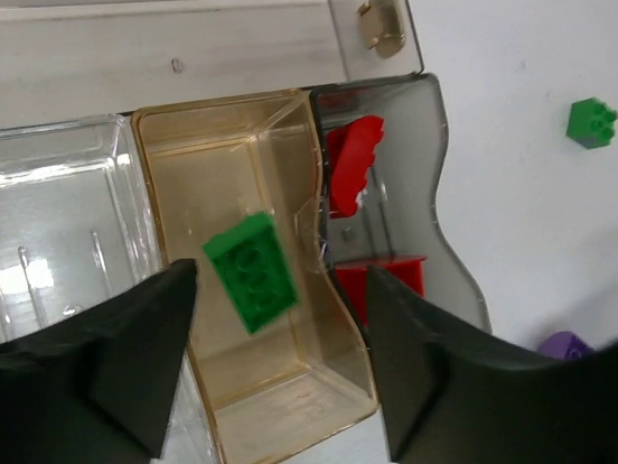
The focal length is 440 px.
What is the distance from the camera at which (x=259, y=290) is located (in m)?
0.213

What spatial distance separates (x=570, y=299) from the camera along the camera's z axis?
1.242 feet

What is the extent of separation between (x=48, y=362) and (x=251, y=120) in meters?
0.181

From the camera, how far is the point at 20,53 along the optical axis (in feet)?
0.676

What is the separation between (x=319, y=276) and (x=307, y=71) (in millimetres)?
131

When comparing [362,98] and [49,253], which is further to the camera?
[362,98]

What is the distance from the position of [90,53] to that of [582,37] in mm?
410

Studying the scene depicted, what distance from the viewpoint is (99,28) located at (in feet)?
0.727

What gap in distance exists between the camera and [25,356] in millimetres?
67

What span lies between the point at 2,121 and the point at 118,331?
6.83 inches

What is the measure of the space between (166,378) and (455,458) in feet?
0.264

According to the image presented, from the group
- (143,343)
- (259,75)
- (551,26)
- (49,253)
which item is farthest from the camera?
(551,26)

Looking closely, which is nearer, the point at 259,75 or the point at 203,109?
the point at 203,109

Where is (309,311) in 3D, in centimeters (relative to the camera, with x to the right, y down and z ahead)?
(0.0, 4.7, 26.4)

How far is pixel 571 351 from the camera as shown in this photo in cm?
34.3

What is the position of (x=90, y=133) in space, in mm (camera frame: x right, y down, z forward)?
(-87, -39, 171)

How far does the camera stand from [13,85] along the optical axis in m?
0.205

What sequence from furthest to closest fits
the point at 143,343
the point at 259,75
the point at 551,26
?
the point at 551,26 → the point at 259,75 → the point at 143,343

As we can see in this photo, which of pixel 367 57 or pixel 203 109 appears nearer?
pixel 203 109

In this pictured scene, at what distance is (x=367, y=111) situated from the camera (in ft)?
0.855

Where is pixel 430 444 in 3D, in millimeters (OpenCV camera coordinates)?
(21, 37, 78)

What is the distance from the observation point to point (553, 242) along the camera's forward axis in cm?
37.1

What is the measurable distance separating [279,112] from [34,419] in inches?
7.23
